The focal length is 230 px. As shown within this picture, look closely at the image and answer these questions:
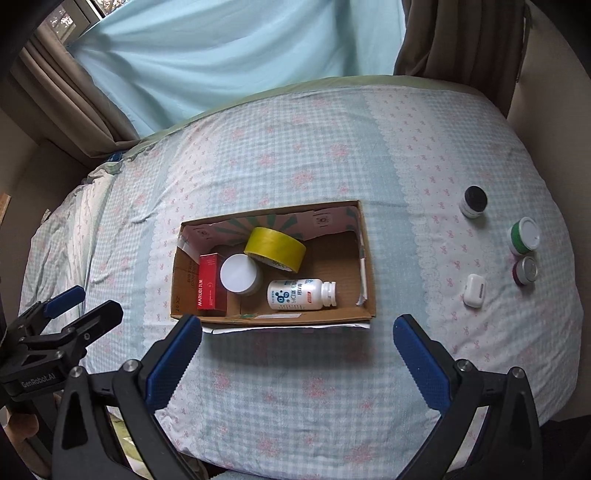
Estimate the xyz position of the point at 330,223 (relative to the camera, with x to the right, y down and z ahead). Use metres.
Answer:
(0.057, -0.049, 0.365)

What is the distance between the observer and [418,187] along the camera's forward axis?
15.49 inches

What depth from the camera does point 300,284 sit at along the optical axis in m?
0.347

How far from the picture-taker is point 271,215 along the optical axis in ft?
1.136

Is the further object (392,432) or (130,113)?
(130,113)

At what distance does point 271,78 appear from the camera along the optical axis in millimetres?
737

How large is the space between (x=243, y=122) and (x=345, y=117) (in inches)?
11.38

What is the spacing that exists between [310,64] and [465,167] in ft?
2.343

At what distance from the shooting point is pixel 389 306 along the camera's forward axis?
0.348 m

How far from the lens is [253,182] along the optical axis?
485 millimetres

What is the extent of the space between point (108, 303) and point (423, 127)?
644mm

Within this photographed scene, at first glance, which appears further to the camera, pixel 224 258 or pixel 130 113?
pixel 130 113

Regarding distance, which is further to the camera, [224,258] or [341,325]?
[224,258]

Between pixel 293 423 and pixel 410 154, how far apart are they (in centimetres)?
58.1

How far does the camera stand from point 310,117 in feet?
1.684

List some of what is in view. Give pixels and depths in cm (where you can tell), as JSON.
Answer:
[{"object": "cardboard box", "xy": [273, 318], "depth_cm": 30.7}, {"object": "bed", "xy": [314, 147], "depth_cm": 47.9}, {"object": "white pill bottle", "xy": [301, 294], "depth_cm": 33.8}, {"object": "black-capped jar", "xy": [474, 201], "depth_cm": 31.7}, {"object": "green jar", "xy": [523, 235]}, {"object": "red carton", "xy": [209, 282], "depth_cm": 38.8}]

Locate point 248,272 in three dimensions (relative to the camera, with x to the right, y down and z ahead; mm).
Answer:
(-80, 33, 377)

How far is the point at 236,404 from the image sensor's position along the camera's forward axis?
339 mm
